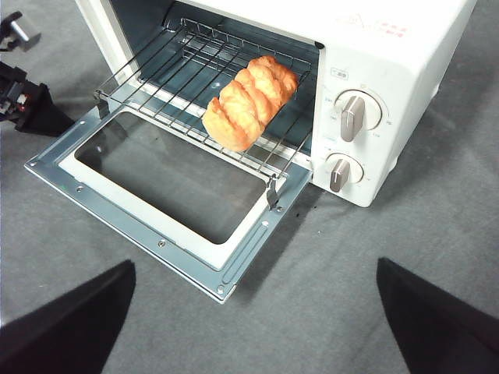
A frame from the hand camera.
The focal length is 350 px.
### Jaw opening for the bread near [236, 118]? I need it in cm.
About 5.3cm

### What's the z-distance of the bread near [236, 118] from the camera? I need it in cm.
About 32.6cm

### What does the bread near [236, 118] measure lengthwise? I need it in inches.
About 4.0in

